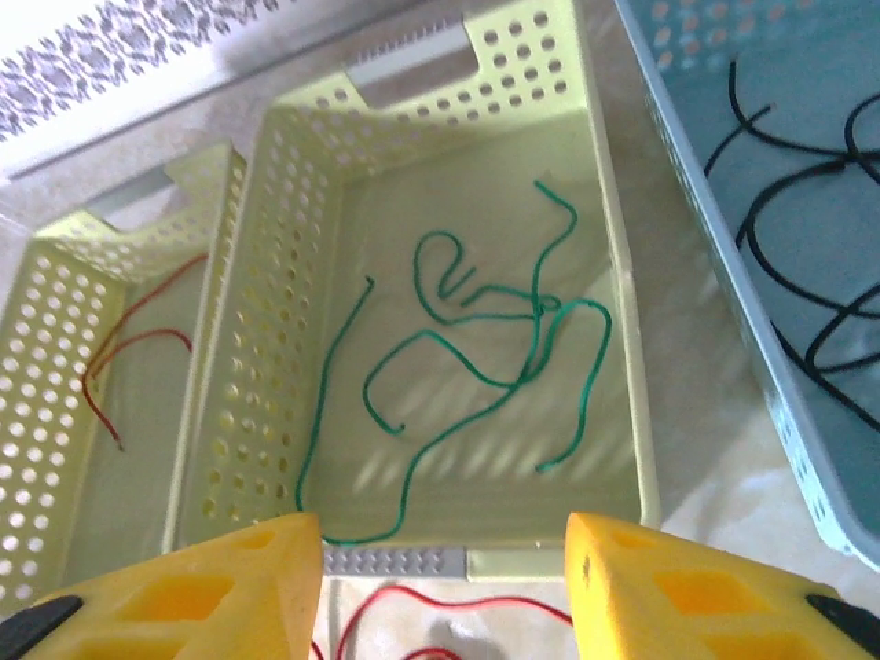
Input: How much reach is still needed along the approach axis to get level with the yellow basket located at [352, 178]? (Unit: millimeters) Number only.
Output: 351
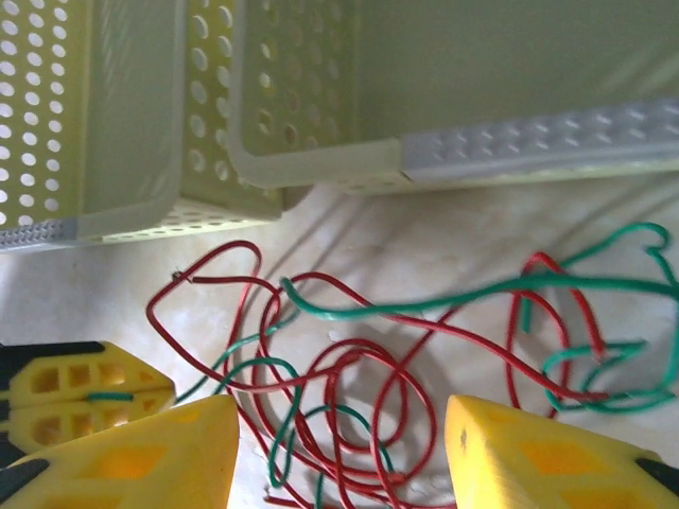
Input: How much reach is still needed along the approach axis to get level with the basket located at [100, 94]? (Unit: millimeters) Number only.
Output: 276
